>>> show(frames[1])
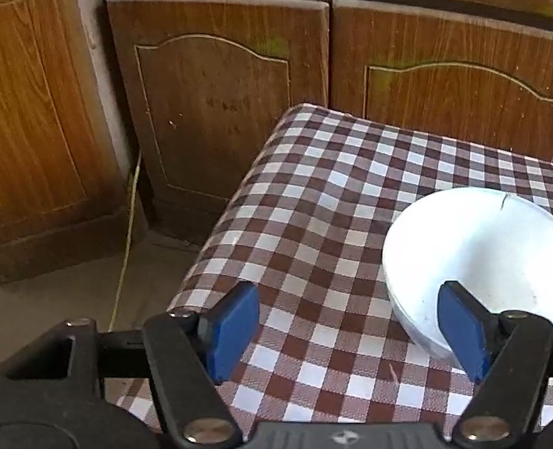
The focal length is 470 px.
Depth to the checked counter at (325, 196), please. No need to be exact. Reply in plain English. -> Looks like 15 inches.
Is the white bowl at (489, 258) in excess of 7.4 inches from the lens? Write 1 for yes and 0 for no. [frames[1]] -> 1
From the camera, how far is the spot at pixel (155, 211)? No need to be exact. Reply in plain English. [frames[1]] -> Approximately 38 inches.
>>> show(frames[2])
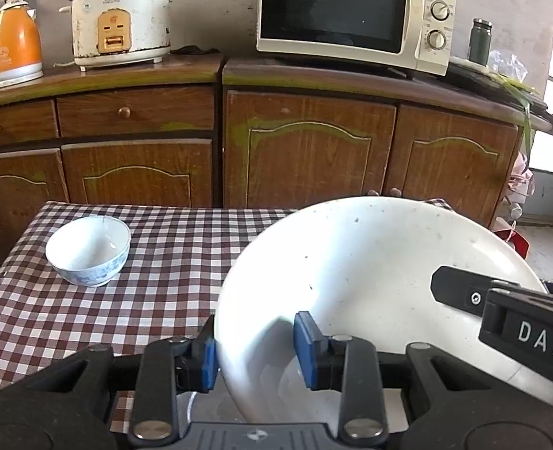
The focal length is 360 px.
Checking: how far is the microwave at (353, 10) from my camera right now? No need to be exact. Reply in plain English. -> Its depth is about 27 inches.
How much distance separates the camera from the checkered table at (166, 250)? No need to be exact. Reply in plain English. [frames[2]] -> It's about 22 inches away.
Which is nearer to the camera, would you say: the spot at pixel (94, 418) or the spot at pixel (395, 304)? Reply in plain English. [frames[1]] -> The spot at pixel (94, 418) sits closer.
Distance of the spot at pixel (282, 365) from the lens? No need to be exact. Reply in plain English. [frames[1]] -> About 11 inches from the camera.
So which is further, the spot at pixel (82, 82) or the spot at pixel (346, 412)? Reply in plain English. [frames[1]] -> The spot at pixel (82, 82).
